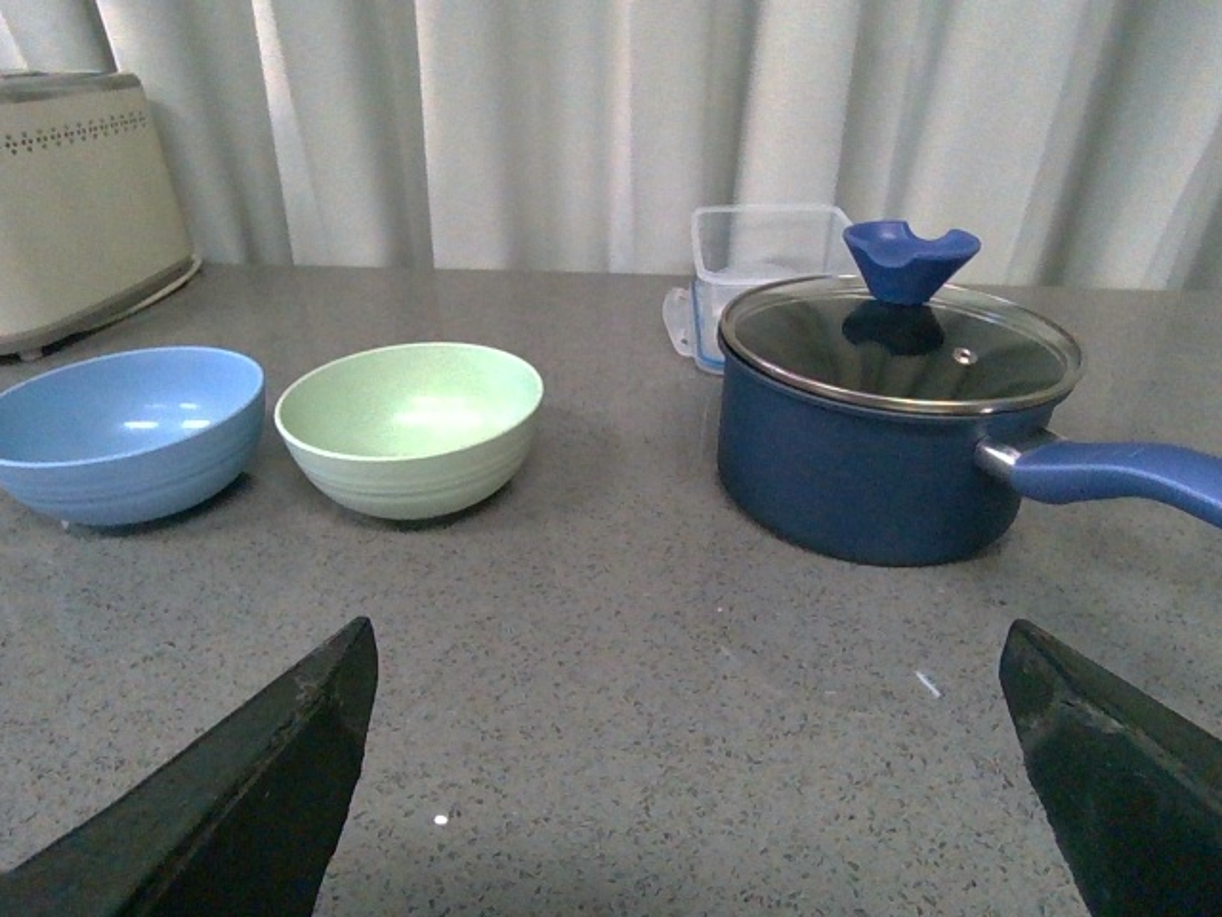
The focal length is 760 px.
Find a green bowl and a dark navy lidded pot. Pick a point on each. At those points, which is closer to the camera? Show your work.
Green bowl: at (411, 428), depth: about 44.8 cm
Dark navy lidded pot: at (890, 415), depth: about 30.9 cm
Comparison: 30.9 < 44.8
Answer: dark navy lidded pot
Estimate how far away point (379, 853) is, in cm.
23.7
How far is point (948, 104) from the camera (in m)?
0.663
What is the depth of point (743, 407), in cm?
36.7
